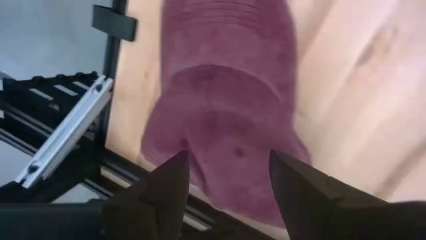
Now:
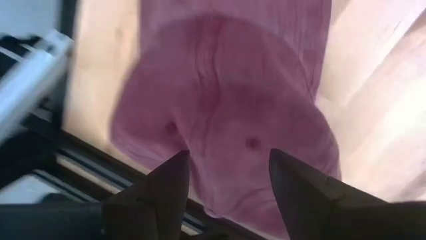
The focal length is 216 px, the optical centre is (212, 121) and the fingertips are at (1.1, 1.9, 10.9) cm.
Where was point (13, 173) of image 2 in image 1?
[70, 182]
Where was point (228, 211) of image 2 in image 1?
[227, 205]
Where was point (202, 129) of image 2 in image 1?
[205, 143]
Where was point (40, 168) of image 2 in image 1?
[89, 178]
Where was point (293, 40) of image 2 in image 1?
[267, 79]
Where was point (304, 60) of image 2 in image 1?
[278, 92]
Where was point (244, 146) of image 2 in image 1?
[235, 154]
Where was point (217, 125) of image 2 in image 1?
[215, 140]
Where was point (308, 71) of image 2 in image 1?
[282, 99]
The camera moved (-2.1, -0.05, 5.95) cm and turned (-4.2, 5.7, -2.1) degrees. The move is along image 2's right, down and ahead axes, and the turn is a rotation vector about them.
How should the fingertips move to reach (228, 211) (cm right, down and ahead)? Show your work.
Match in image 1: (227, 205)
Lens distortion: small
Corrected for the turn = (227, 205) rotated by (4.2, -5.7, 2.1) degrees = (203, 187)
Parallax in x = 203 - 228 = -25 px
Pixels from centre = 203 - 212 = -9 px
Depth = (focal length * move right - pixels from centre * move ahead) / parallax = (216 * (-2.1) - (-9) * 5.95) / (-25) = (-453.6 - (-53.55)) / (-25) = -400.05 / (-25) = 16.0 cm
Right of the camera = (x - centre x) * depth / focal length = (228 - 212) * 16.0 / 216 = 1.2 cm
Down from the camera = (y - centre y) * depth / focal length = (211 - 121) * 16.0 / 216 = 6.7 cm
From the fingertips = (right, down, depth) - fingertips = (1.2, 6.7, 16.0) - (1.1, 1.9, 10.9) = (0.1, 4.8, 5.1) cm
Is that point where the fingertips would close? no
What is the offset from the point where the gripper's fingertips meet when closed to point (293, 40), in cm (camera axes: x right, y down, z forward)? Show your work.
Match in image 1: (267, 79)
Lens distortion: small
Corrected for the turn = (267, 79) rotated by (4.2, -5.7, 2.1) degrees = (247, 65)
Parallax in x = 247 - 293 = -46 px
Pixels from centre = 247 - 212 = 35 px
Depth = (focal length * move right - pixels from centre * move ahead) / parallax = (216 * (-2.1) - 35 * 5.95) / (-46) = (-453.6 - 208.25) / (-46) = -661.85 / (-46) = 14.4 cm
Right of the camera = (x - centre x) * depth / focal length = (293 - 212) * 14.4 / 216 = 5.4 cm
Down from the camera = (y - centre y) * depth / focal length = (40 - 121) * 14.4 / 216 = -5.4 cm
From the fingertips = (right, down, depth) - fingertips = (5.4, -5.4, 14.4) - (1.1, 1.9, 10.9) = (4.3, -7.3, 3.5) cm
Is that point where the fingertips would close? no
